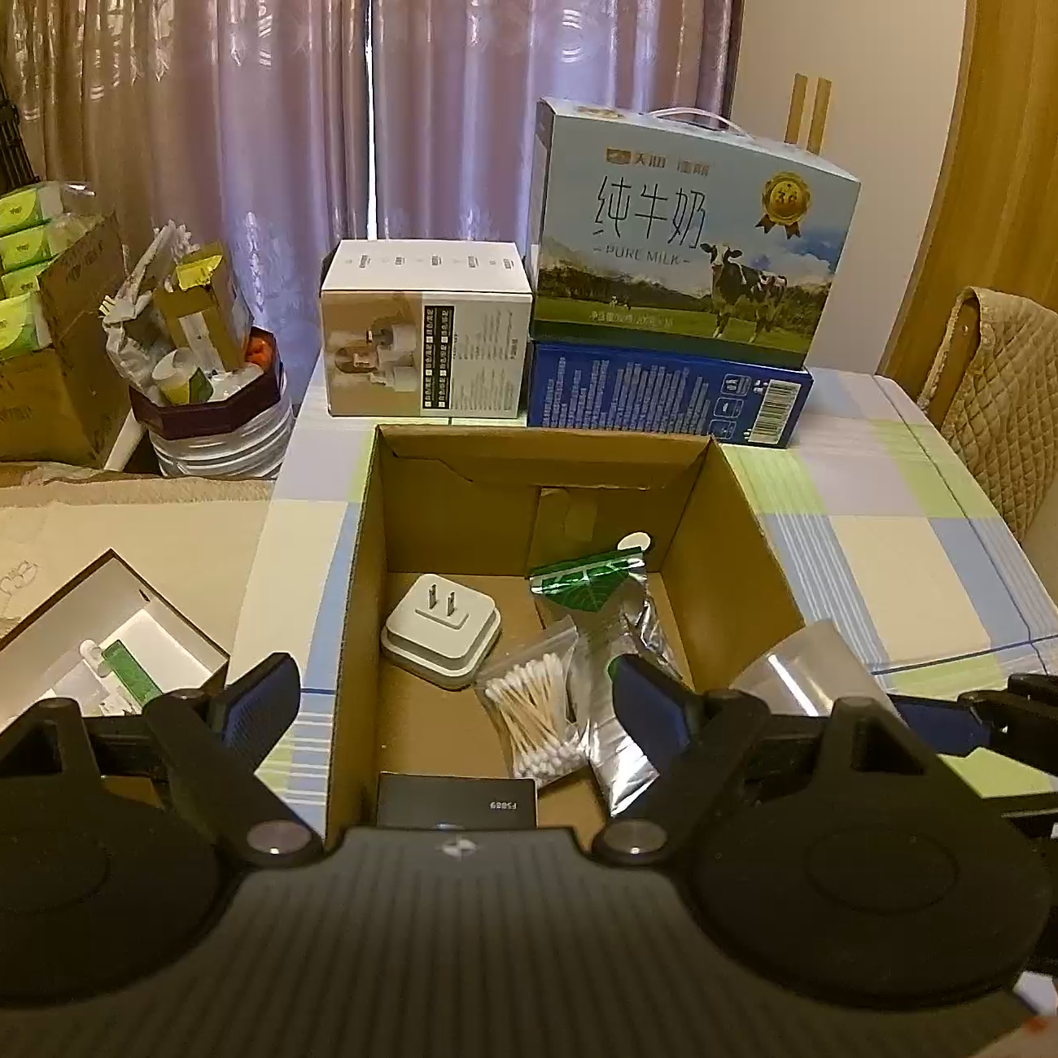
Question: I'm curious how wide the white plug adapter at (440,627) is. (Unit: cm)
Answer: 6.5cm or so.

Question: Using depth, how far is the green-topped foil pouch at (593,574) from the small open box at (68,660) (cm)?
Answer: It comes to 63.6cm.

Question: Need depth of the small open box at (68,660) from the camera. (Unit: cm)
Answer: I'd say 63.1cm.

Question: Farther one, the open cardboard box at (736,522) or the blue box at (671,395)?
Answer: The farther one is the blue box.

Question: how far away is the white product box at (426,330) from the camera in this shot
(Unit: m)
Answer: Maybe 0.511m.

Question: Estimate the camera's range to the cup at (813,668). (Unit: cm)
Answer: Somewhere near 15.9cm.

